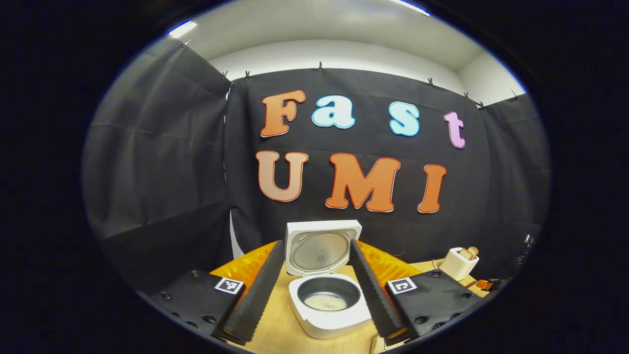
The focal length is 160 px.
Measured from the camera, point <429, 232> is 0.672 metres away.
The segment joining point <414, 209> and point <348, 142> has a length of 0.519 metres.
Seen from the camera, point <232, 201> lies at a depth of 0.891 metres.
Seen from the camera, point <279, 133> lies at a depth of 0.798 metres.
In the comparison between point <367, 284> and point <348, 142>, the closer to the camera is point <367, 284>.
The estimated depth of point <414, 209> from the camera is 0.686 metres.
